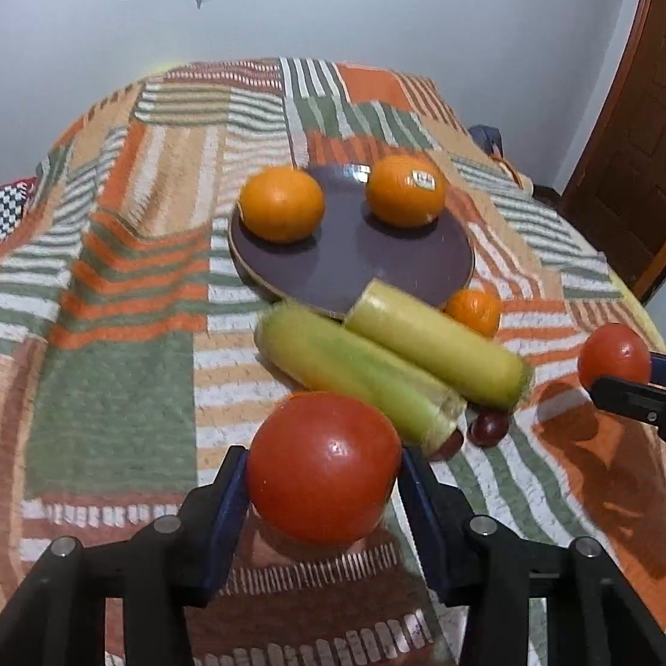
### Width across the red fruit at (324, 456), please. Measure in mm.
43

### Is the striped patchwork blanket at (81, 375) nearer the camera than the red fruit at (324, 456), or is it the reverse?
red fruit

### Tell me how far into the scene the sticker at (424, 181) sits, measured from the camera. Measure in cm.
25.8

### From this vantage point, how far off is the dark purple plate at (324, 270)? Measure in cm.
26.3

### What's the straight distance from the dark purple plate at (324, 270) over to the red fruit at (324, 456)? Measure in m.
0.190

